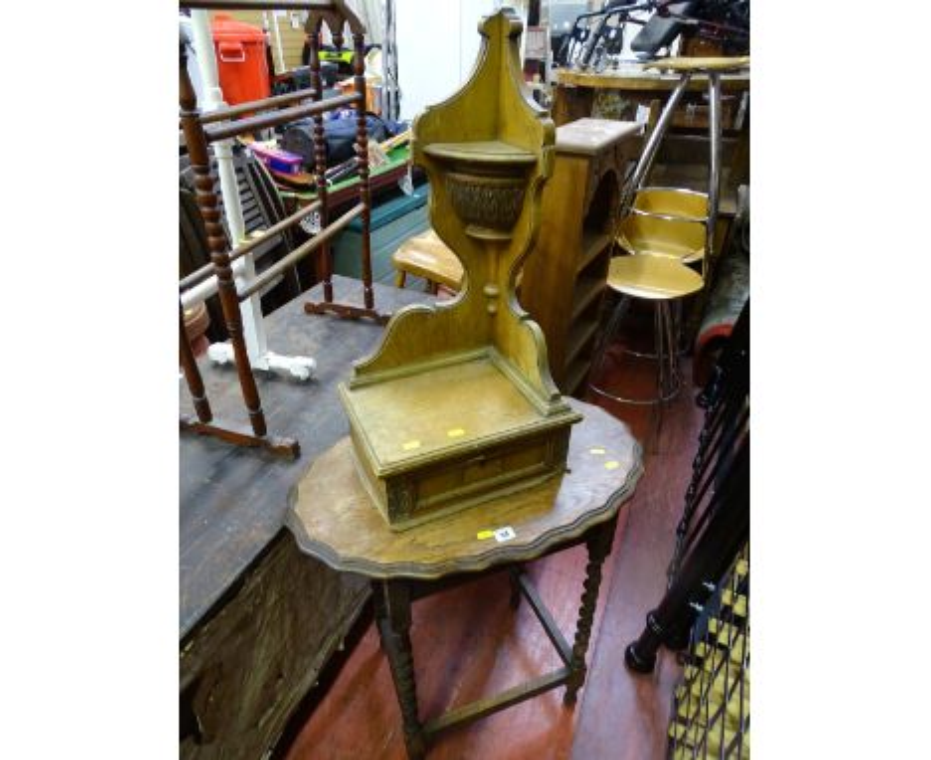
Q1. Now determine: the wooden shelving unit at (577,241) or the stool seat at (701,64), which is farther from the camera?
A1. The stool seat, it's more distant.

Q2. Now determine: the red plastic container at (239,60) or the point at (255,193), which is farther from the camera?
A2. The red plastic container at (239,60), it's more distant.

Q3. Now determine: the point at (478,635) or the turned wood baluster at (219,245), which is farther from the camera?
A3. The point at (478,635), it's more distant.

